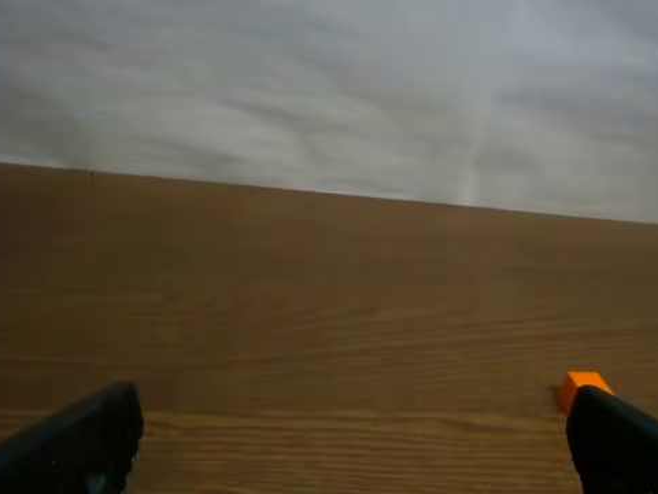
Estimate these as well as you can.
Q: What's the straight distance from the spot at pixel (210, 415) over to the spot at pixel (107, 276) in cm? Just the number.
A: 19.1
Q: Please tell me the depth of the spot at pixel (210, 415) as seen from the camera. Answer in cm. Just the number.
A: 29.8
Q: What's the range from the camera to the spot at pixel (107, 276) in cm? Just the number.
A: 41.6
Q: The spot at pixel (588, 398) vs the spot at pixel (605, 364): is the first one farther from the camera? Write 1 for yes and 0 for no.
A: 0
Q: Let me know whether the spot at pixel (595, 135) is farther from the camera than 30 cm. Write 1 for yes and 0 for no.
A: 1
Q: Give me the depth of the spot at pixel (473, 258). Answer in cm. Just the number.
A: 52.8
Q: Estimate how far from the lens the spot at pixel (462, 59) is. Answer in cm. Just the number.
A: 56.5
